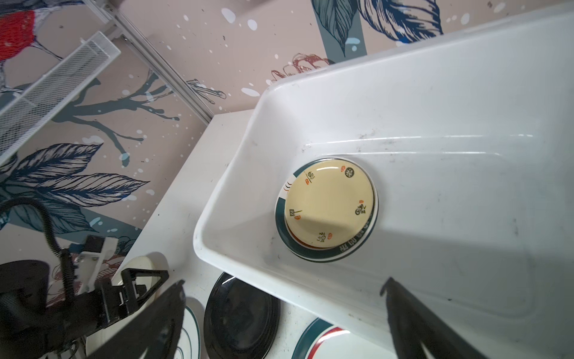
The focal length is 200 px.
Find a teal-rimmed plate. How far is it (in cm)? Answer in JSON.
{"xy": [315, 255], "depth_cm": 30.7}
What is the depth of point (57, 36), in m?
0.504
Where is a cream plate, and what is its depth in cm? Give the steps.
Location: (329, 202)
Opposite edges: (288, 229), (368, 177)
Size in the image = √((368 − 288)² + (229 − 177)²) = 95 px
Real size ≈ 15.5 cm
Distance = focal length × real size / size in the image = 200 × 15.5 / 95 = 32.6 cm
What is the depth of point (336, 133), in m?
0.412
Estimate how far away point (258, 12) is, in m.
0.443
